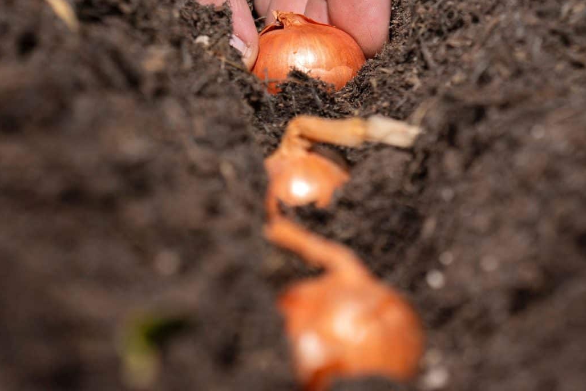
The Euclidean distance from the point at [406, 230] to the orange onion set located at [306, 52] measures 69mm.
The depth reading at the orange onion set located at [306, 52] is 255mm.
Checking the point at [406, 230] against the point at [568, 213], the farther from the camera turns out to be the point at [406, 230].
